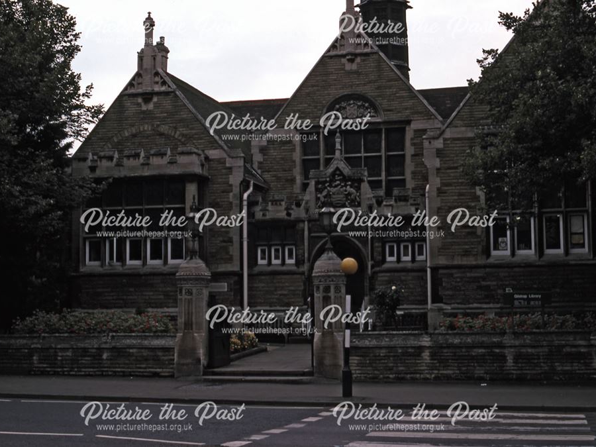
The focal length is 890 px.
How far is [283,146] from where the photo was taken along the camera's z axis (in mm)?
35902

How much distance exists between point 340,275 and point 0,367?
9920 millimetres

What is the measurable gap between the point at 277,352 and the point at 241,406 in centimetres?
1049

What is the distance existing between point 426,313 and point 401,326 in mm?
5621

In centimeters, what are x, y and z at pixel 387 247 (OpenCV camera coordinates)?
(319, 86, 3199)

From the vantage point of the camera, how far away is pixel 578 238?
1134 inches

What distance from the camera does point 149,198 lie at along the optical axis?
32.8 metres

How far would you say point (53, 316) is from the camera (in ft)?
88.4

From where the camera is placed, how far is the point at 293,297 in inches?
1283

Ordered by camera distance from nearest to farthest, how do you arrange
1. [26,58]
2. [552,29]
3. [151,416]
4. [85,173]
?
[151,416] → [552,29] → [26,58] → [85,173]

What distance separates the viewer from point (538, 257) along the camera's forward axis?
94.7 feet

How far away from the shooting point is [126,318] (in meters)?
27.0

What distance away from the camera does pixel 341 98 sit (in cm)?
3521

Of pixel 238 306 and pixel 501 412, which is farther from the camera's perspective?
pixel 238 306

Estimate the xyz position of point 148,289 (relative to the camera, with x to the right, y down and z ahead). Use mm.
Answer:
(-5484, 2408, 32667)

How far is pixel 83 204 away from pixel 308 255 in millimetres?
8597

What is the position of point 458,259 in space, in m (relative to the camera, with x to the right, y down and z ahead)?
(5.30, 1.18, 29.47)

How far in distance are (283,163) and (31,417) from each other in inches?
846

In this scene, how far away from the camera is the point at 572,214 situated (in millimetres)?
28947

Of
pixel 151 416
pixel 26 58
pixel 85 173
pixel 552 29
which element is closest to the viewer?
pixel 151 416

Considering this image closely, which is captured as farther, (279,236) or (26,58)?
(279,236)

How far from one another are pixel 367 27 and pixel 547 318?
2616cm
